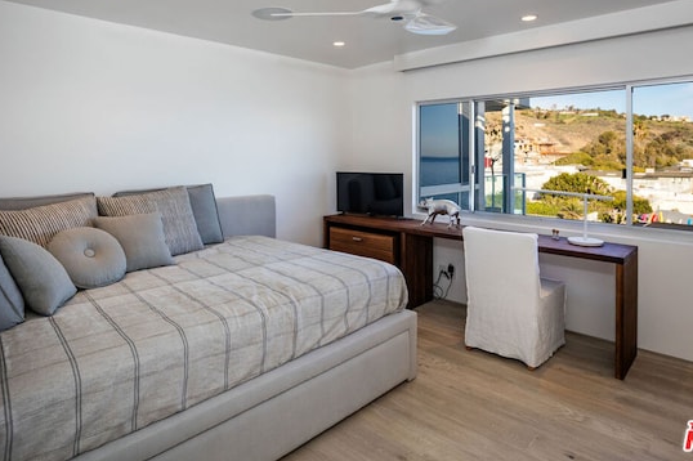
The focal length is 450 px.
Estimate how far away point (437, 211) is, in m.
3.988
